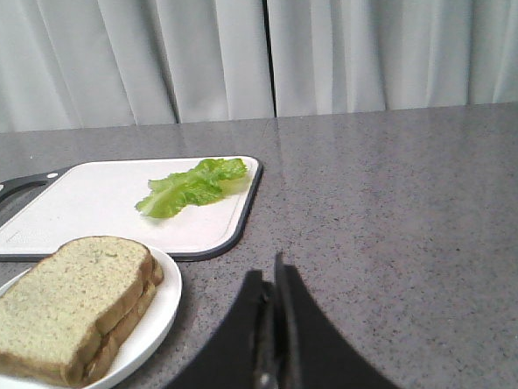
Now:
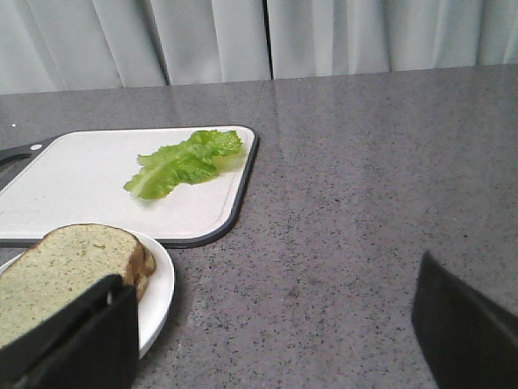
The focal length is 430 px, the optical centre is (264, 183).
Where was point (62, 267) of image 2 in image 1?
[76, 273]
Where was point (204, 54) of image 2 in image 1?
[212, 94]
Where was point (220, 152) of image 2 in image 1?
[227, 176]
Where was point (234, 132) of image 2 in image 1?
[239, 159]
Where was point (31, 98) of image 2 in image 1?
[49, 135]
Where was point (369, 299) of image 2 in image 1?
[367, 305]
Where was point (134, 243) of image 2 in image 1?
[144, 251]
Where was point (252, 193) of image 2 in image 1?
[256, 213]
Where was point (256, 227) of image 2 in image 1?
[260, 243]
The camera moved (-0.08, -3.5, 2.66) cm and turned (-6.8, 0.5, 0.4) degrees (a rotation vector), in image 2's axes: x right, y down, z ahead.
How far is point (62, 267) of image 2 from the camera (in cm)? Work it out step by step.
Match in image 1: (76, 273)
Lens distortion: small
Without the rotation = (76, 273) rotated by (6.8, -0.5, -0.4) degrees = (75, 222)
Shift in y = 222 - 267 = -45 px
Pixels from centre = 222 - 183 = 39 px
Depth = (focal length * move down - pixels from centre * move ahead) / shift = (430 * (-3.5) - 39 * 2.66) / (-45) = (-1505 - 103.74) / (-45) = -1608.74 / (-45) = 35.7 cm
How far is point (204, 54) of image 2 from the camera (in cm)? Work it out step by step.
Match in image 1: (212, 94)
Lens distortion: small
Without the rotation = (212, 94) rotated by (6.8, -0.5, -0.4) degrees = (206, 39)
Shift in y = 39 - 54 = -15 px
Pixels from centre = 39 - 183 = -144 px
Depth = (focal length * move down - pixels from centre * move ahead) / shift = (430 * (-3.5) - (-144) * 2.66) / (-15) = (-1505 - (-383.04)) / (-15) = -1121.96 / (-15) = 74.8 cm
